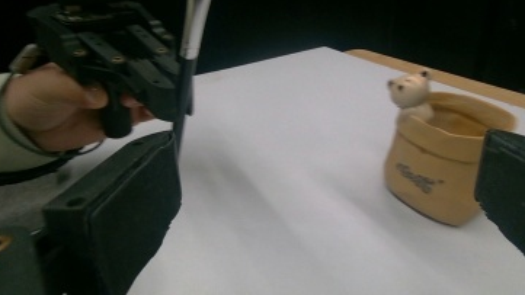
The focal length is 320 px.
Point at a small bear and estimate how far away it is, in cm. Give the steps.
Location: (407, 87)
Edge pixels: (392, 97), (428, 94)
Size in pixels = √((428 − 392)² + (97 − 94)²) = 36 px
True size ≈ 2.5 cm
Depth = focal length × true size / size in pixels = 320 × 2.5 / 36 = 22.2 cm
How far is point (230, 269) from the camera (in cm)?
20.9
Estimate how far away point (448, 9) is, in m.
1.378
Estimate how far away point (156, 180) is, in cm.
7.1
